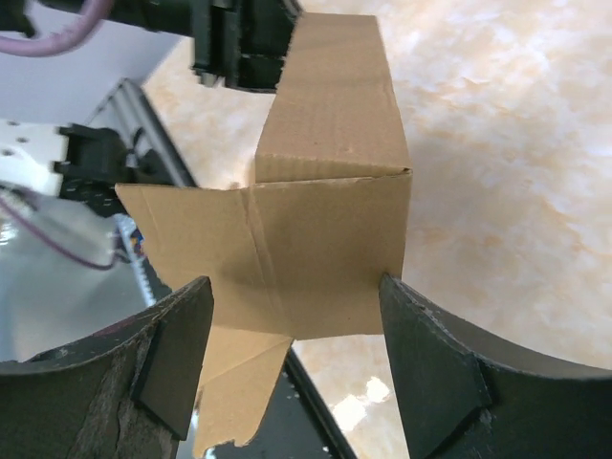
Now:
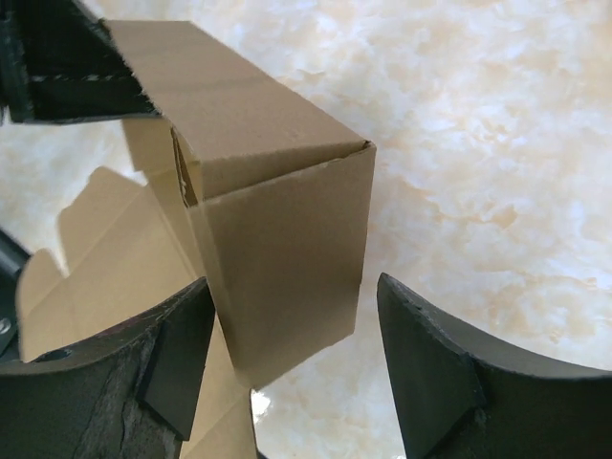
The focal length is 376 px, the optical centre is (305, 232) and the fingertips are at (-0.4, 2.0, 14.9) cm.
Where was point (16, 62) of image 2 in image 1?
[235, 43]
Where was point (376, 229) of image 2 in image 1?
[500, 244]
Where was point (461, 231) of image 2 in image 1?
[601, 269]
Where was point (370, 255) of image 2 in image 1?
[486, 268]
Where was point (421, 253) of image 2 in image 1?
[544, 280]
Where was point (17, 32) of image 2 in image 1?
[239, 21]
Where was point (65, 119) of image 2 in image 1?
[257, 88]
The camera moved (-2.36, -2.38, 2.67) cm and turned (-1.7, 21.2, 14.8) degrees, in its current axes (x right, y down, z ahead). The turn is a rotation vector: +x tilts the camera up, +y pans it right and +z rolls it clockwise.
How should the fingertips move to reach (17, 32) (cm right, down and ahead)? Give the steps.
Match in image 1: (239, 21)
Lens distortion: small
Corrected for the turn = (239, 21) rotated by (1.7, -21.2, -14.8) degrees = (7, 14)
Disparity in y = 14 - 32 = -18 px
Pixels from centre = 14 - 232 = -218 px
Depth = (focal length · move down - pixels from centre · move ahead) / disparity = (376 · (-2.38) - (-218) · 2.67) / (-18) = (-894.88 - (-582.06)) / (-18) = -312.82 / (-18) = 17.4 cm
Right of the camera ≈ -13.5 cm
Down from the camera ≈ -9.4 cm
From the fingertips = (right, down, depth) - fingertips = (-13.5, -9.4, 17.4) - (-0.4, 2.0, 14.9) = (-13.1, -11.4, 2.5) cm
Between the fingers? no
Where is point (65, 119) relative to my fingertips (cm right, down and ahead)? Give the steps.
Match in image 1: (257, 88)
Lens distortion: small
Corrected for the turn = (257, 88) rotated by (1.7, -21.2, -14.8) degrees = (55, 92)
Disparity in y = 92 - 119 = -27 px
Pixels from centre = 92 - 232 = -140 px
Depth = (focal length · move down - pixels from centre · move ahead) / disparity = (376 · (-2.38) - (-140) · 2.67) / (-27) = (-894.88 - (-373.8)) / (-27) = -521.08 / (-27) = 19.3 cm
Right of the camera ≈ -12.5 cm
Down from the camera ≈ -5.9 cm
From the fingertips = (right, down, depth) - fingertips = (-12.5, -5.9, 19.3) - (-0.4, 2.0, 14.9) = (-12.1, -7.9, 4.4) cm
Between the fingers? no
